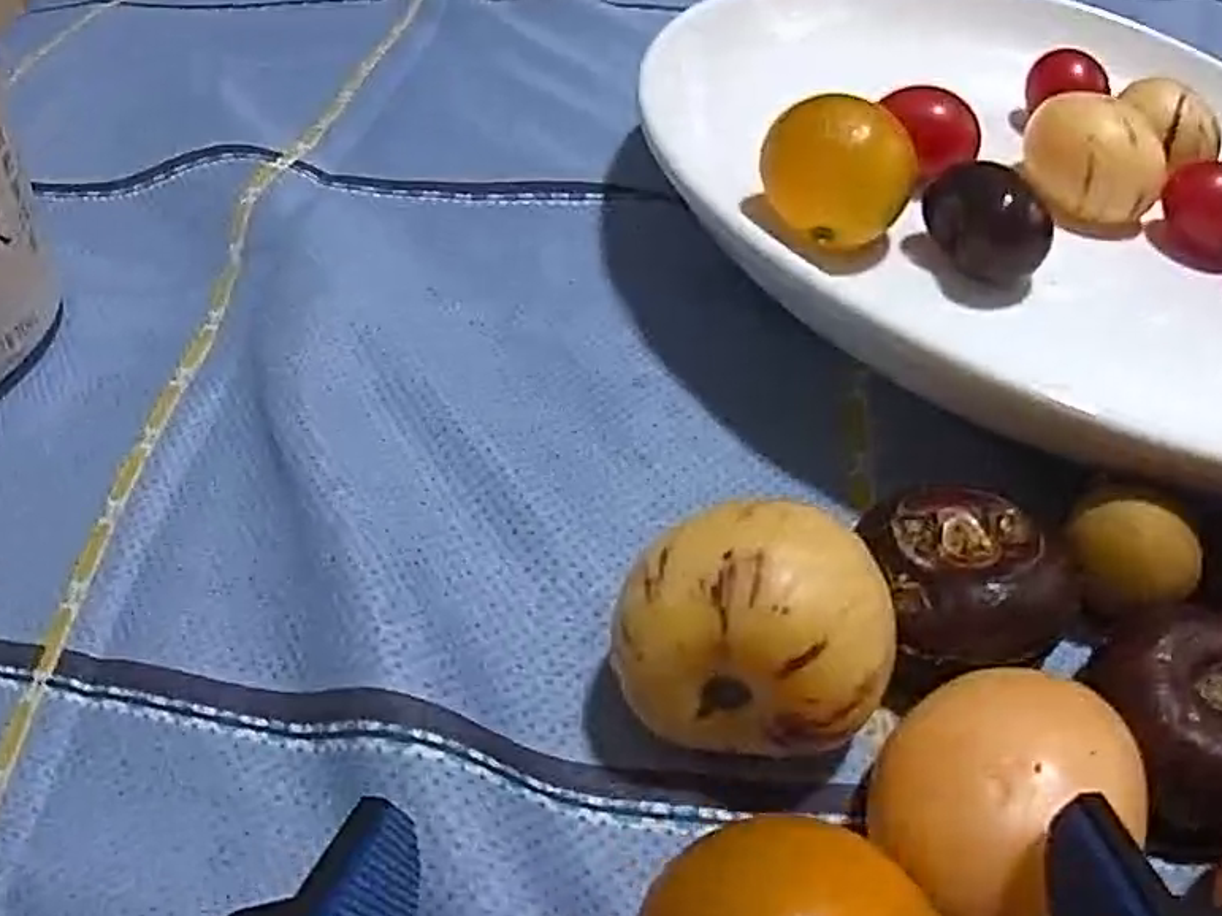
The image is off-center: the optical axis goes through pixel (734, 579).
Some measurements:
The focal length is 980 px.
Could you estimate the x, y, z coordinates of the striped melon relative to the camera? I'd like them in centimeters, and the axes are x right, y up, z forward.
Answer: [0.3, -0.9, 13.0]
